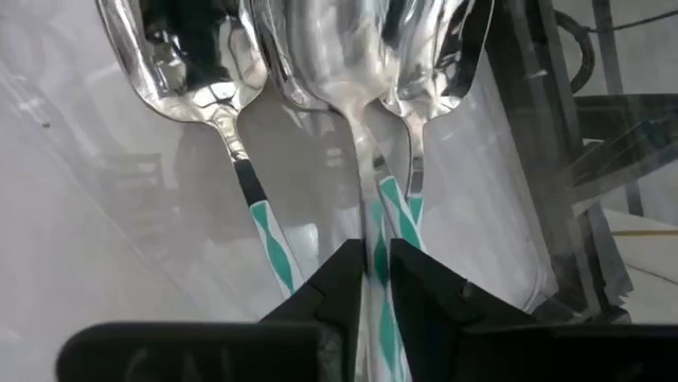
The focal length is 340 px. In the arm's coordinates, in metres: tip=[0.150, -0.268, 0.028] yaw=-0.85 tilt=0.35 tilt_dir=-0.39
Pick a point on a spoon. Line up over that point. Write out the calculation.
Spoon: pixel (339, 73)
Where the gripper would land: (350, 228)
Offset right in the picture ≈ -0.009 m
Offset up in the picture ≈ 0.055 m
Picture right, in the arm's axes = (cos(yaw), sin(yaw)) = (cos(-0.85), sin(-0.85)) = (0.660, -0.751)
Picture up, in the arm's axes = (-sin(yaw), cos(yaw)) = (0.751, 0.660)
Move = offset right × picture right + offset up × picture up = -0.009 × (0.660, -0.751) + 0.055 × (0.751, 0.660) = (0.035, 0.043) m
Goal = tip + move = (0.150, -0.268) + (0.035, 0.043) = (0.185, -0.225) m
Distance to move = √(0.035² + 0.043²) = 0.055 m
Lined up to begin with (within 0.02 m)? 0.055 ≥ 0.02, so no
